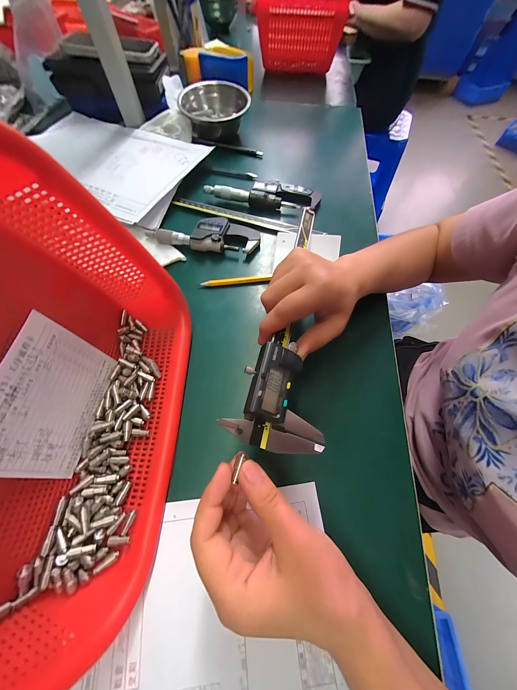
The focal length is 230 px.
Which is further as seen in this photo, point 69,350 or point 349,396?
point 349,396

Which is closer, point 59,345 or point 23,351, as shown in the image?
point 23,351

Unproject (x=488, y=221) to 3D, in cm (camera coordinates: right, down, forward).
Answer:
(21.6, -11.4, 21.5)

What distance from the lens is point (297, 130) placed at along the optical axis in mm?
561

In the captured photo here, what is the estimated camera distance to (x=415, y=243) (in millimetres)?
282

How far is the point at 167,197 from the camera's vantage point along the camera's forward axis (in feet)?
1.170

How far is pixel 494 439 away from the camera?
0.586 ft

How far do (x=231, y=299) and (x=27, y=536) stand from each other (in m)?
0.293

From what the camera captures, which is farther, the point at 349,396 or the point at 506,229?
the point at 349,396

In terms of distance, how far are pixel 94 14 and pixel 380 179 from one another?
3.698ft

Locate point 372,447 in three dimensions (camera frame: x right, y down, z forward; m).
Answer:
(0.133, 0.122, 0.265)

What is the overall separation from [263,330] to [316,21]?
0.665 m

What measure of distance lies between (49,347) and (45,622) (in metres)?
0.186

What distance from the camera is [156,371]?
0.244 m

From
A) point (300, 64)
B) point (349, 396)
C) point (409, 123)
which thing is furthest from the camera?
point (409, 123)

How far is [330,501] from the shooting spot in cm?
23.7

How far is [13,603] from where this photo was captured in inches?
6.01

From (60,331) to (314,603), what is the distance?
0.839ft

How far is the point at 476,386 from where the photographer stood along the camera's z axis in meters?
0.193

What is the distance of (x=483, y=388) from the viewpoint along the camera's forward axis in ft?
0.616

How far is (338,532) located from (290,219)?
1.366ft

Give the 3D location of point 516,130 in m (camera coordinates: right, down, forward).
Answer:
(1.635, -1.353, 1.465)

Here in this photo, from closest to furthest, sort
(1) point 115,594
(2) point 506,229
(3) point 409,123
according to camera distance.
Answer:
(1) point 115,594, (2) point 506,229, (3) point 409,123
